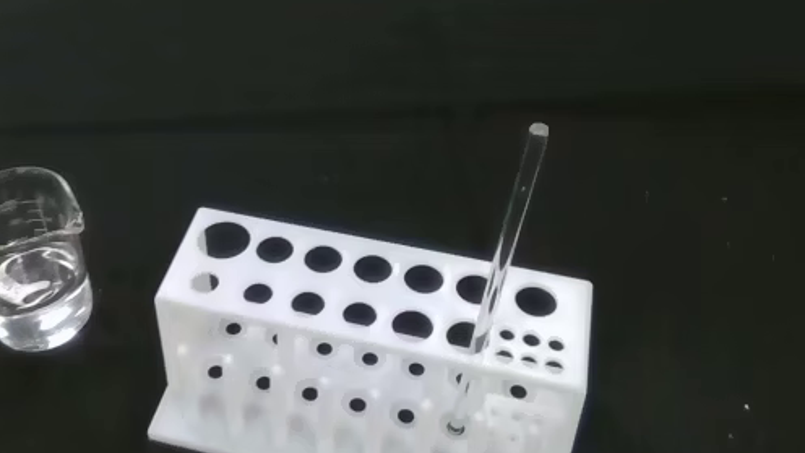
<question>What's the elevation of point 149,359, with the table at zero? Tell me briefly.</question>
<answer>Its height is 0.0 cm.</answer>
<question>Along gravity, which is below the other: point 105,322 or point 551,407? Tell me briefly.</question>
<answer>It's point 105,322.</answer>
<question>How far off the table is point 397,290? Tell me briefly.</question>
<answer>Its height is 9.0 cm.</answer>
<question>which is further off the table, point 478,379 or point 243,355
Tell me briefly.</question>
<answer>Point 478,379 is higher.</answer>
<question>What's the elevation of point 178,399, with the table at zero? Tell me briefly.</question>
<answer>Its height is 2.4 cm.</answer>
